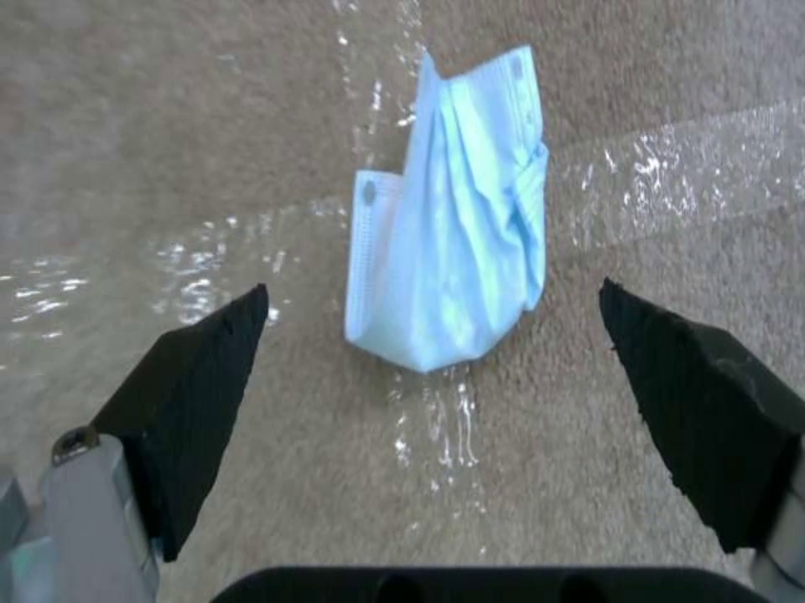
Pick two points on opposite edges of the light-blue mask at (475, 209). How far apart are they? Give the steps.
Real span ~ 9.3 cm
Endpoints: (353, 205), (544, 212)
Apparent span = sqrt((544 - 353)**2 + (212 - 205)**2) = 191 px
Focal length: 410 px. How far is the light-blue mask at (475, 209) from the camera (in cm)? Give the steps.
Distance from the camera = focal length * real span / apparent span = 410 * 9.3 / 191 = 20.0 cm
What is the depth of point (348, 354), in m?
0.213
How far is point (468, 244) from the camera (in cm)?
18.9
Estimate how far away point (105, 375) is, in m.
0.205
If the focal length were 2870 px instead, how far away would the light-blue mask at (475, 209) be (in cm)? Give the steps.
Distance from the camera = focal length * real span / apparent span = 2870 * 9.3 / 191 = 139.7 cm
